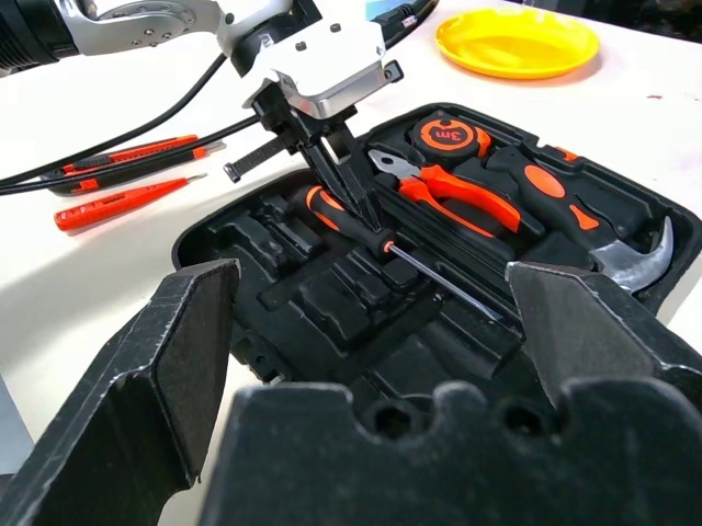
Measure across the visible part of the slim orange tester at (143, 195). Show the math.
Real size ≈ 12.0 cm
Edge pixels: (57, 224), (205, 175)
Size in the image = √((205 - 57)² + (224 - 175)²) = 156 px
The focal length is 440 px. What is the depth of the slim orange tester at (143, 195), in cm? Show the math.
Depth = focal length × real size / size in the image = 440 × 12.0 / 156 = 33.8 cm
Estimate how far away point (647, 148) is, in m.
0.372
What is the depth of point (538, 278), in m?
0.087
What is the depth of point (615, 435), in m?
0.045
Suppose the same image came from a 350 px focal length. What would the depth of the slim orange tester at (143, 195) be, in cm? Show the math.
Depth = focal length × real size / size in the image = 350 × 12.0 / 156 = 26.9 cm
